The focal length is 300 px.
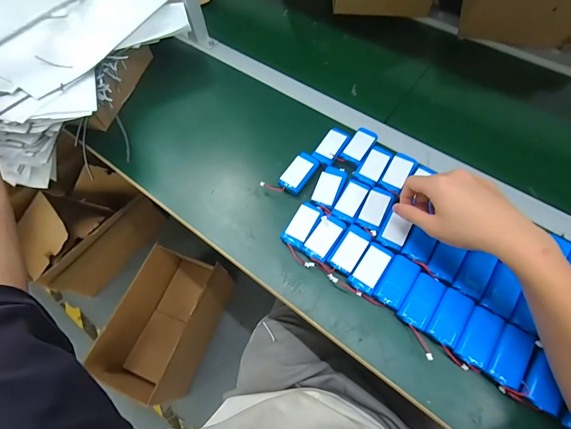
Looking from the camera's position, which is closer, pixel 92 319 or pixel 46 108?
pixel 46 108

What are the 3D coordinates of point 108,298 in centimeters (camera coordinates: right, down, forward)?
(-71.0, 33.9, 120.5)

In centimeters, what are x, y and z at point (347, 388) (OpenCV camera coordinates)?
(10.3, 28.9, 49.8)

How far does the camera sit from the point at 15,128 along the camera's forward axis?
41.3 cm

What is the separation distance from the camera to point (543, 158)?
0.771 metres

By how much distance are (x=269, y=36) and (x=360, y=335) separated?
95.9 centimetres

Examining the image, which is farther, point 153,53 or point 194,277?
point 194,277

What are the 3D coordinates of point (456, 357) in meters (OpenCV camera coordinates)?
(0.204, 0.170, 0.357)

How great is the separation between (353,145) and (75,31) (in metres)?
0.488

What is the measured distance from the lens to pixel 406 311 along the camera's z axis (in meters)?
0.383

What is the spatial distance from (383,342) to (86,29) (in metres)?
0.659

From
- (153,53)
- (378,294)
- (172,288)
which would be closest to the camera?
(378,294)

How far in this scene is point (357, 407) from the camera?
483 millimetres

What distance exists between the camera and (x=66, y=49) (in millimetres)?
480

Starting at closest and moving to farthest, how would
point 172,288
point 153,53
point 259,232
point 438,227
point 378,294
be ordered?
point 438,227 → point 378,294 → point 259,232 → point 153,53 → point 172,288

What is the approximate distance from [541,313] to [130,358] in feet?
3.574

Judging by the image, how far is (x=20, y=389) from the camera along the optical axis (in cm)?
21.2

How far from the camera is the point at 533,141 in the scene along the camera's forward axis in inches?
28.97

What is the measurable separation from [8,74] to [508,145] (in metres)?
1.081

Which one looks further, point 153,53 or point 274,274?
point 153,53

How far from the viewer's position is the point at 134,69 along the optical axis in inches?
22.59

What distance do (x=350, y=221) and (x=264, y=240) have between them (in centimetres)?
12.9

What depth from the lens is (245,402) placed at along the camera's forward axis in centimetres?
44.5
